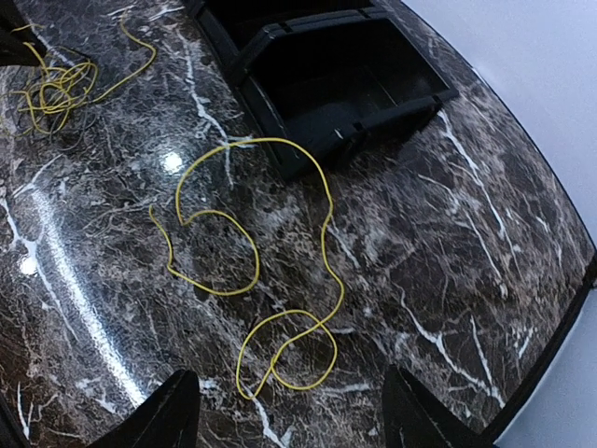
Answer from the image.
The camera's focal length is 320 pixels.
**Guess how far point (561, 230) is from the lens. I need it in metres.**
Somewhere near 0.33 m.

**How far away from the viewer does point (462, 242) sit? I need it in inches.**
Around 12 in.

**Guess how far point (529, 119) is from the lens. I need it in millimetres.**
377 mm or so.

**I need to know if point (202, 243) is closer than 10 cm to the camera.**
no

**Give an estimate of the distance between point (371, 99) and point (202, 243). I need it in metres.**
Estimated: 0.23 m.

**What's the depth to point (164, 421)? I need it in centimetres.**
I'd estimate 7 cm.

